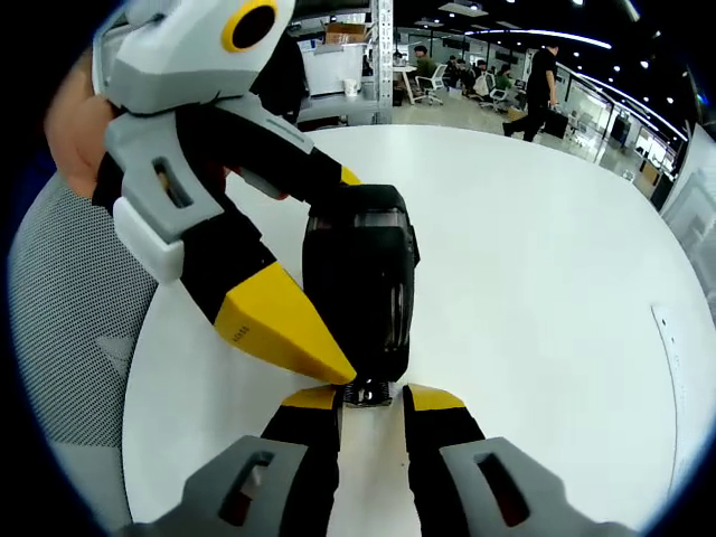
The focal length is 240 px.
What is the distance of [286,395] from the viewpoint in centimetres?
12.2

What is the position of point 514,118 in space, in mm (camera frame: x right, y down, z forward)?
(2673, -2864, 3020)

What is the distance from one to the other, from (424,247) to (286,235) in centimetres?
12.2

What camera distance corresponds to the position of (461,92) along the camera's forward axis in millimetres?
3841

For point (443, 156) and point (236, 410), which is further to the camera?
point (443, 156)

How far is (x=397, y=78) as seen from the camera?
3394 millimetres

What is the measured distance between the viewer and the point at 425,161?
287 mm

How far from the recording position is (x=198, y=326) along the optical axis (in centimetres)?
15.1

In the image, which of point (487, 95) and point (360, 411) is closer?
point (360, 411)

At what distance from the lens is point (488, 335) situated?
5.50 inches

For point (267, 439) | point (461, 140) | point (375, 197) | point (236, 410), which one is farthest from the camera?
point (461, 140)

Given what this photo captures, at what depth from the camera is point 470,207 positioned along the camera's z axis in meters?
0.222

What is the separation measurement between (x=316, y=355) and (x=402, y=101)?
4740 mm

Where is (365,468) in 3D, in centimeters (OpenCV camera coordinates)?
(-0.1, 10.3, 9.6)

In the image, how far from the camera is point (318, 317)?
0.070 m

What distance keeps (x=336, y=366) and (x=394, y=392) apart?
6.6 centimetres

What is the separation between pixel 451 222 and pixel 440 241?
0.100ft

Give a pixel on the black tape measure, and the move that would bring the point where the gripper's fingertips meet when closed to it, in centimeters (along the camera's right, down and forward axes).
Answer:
(358,280), offset (-0.7, -6.0, -4.1)
